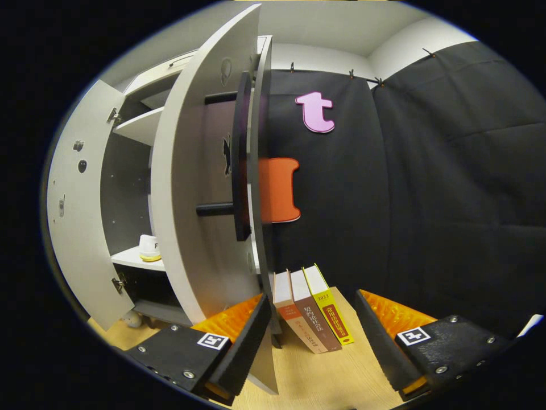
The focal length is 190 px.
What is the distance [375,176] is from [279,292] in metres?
0.79

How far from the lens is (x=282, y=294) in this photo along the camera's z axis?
0.35 m

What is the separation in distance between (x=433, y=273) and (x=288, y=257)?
0.70 metres

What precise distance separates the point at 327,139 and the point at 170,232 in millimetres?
905

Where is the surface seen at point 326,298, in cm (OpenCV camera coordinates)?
(10.6, 23.2, 33.5)

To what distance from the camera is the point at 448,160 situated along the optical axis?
0.46 m

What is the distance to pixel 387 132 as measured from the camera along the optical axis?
808 mm

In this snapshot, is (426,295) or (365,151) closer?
(426,295)

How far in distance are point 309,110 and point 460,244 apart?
40.59 inches

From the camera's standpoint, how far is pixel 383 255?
80.5 cm

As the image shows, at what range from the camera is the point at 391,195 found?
0.81 metres

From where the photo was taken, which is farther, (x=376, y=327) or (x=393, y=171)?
(x=393, y=171)

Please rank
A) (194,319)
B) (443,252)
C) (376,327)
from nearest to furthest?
(376,327), (194,319), (443,252)

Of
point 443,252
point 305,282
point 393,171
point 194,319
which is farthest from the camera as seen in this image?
point 393,171

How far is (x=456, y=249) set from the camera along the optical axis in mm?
421

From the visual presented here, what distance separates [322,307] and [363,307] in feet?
0.94

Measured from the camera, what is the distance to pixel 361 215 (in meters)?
0.82

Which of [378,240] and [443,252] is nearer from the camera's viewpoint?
[443,252]

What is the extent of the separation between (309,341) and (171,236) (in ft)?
1.51

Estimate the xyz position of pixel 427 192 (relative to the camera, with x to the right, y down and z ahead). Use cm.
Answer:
(67.0, -7.2, 58.6)

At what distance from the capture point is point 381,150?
82.5 centimetres

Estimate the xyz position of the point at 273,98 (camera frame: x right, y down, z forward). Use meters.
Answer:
(-0.028, -0.664, 0.847)

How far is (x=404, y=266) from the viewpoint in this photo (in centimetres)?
69.0
